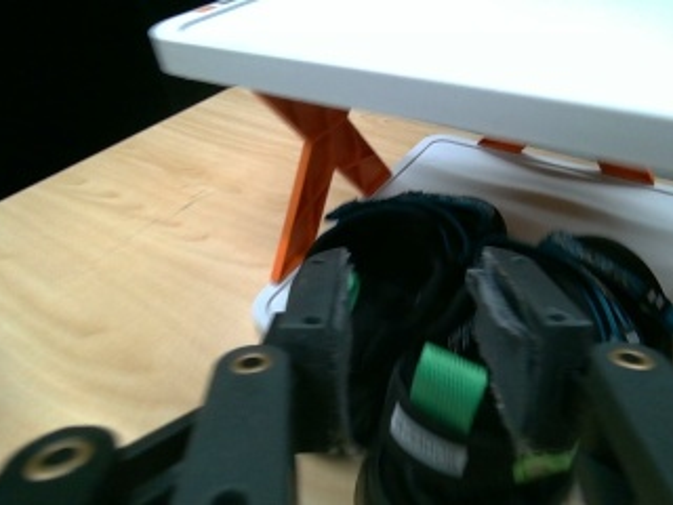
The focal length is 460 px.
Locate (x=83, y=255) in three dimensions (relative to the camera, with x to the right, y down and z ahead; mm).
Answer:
(-190, 2, 363)

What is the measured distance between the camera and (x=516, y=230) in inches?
12.47

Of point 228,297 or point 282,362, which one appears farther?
point 228,297

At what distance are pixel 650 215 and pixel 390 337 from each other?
0.261 m

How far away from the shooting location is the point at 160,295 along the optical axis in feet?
1.048

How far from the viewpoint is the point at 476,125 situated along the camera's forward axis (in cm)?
11.4

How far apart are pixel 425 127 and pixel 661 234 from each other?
9.43 inches

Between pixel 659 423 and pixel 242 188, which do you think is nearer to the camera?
pixel 659 423

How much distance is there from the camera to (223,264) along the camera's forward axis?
1.105ft

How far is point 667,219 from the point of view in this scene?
0.305m

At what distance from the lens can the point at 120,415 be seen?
25.4 cm

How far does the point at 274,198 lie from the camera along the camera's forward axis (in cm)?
39.2

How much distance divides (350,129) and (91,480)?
27.5cm

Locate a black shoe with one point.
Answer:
(417, 226)

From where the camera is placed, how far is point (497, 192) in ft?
1.163

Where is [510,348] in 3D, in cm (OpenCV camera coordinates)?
(3.2, 1.8, 8.2)

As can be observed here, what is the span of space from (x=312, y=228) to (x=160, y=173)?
208 millimetres

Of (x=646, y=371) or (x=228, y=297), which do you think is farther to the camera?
(x=228, y=297)
